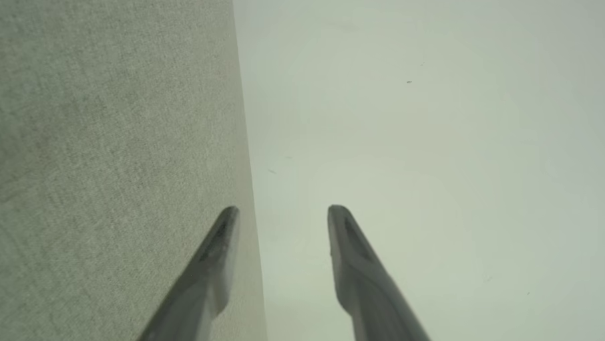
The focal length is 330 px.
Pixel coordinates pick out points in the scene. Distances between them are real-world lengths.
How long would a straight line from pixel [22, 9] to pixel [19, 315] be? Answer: Pixel [22, 9] and pixel [19, 315] are 11.4 centimeters apart.
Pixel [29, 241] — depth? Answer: Pixel [29, 241] has a depth from the camera of 11.2 centimeters.
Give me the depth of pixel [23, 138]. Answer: The z-distance from the camera to pixel [23, 138] is 11.1 centimeters.
